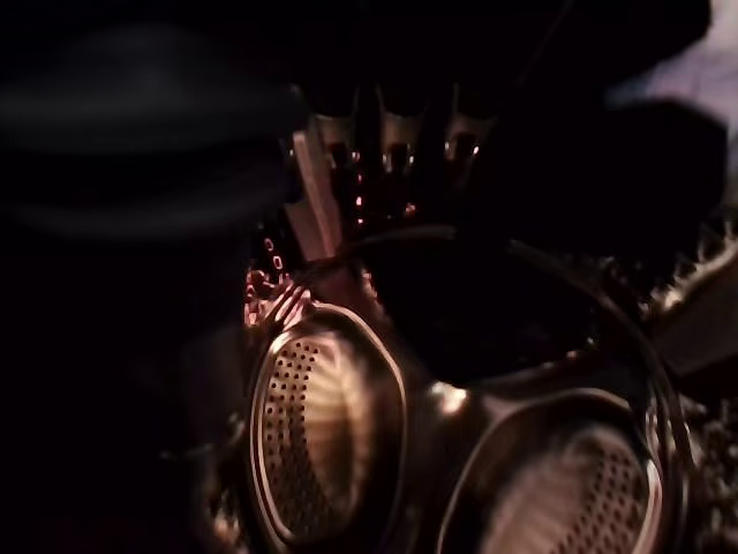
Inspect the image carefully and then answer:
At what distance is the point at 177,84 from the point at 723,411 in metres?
0.16

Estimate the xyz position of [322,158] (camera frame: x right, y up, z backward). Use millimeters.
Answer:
(-10, 49, -130)

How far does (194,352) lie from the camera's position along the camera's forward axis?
0.09 meters

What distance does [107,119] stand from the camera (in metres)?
0.09

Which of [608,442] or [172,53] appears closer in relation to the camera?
[172,53]

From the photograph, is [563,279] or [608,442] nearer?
[608,442]

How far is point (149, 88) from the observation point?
0.297ft

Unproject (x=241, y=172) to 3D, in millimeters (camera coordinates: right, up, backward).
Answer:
(-33, 37, -110)

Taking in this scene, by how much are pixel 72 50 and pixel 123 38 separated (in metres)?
0.01

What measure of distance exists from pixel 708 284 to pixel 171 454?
20.8 cm

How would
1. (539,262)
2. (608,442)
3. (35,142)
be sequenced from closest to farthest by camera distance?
(35,142) < (608,442) < (539,262)

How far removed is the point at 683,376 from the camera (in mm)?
99

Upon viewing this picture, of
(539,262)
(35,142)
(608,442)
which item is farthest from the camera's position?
(539,262)

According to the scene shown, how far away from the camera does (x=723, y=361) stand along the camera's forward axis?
0.292 feet

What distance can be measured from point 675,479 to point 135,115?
176 mm

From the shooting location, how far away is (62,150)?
0.298ft

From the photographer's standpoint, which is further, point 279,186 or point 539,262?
point 539,262

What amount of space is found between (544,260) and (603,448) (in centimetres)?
9.7

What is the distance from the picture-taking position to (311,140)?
0.383 feet

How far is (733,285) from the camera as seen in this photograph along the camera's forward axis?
0.343 feet

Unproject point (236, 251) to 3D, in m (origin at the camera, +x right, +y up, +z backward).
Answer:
(-0.033, 0.013, -0.105)

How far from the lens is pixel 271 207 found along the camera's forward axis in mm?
112
